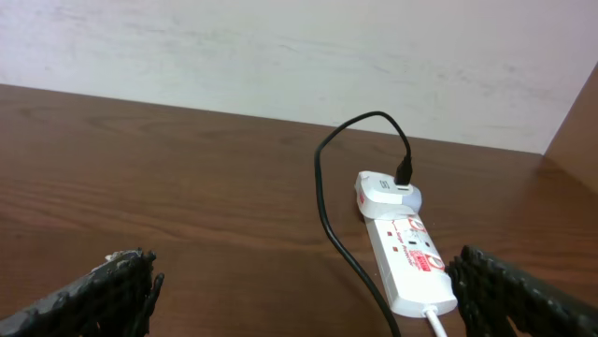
The socket seen at column 406, row 257 lands on which side, right or left, if the image is flipped side-to-side? Answer in JSON. Answer: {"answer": "left"}
After giving the photo a quarter turn to the left, is the gripper above or below the white adapter seen at column 383, row 191? Answer in JSON. Answer: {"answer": "below"}
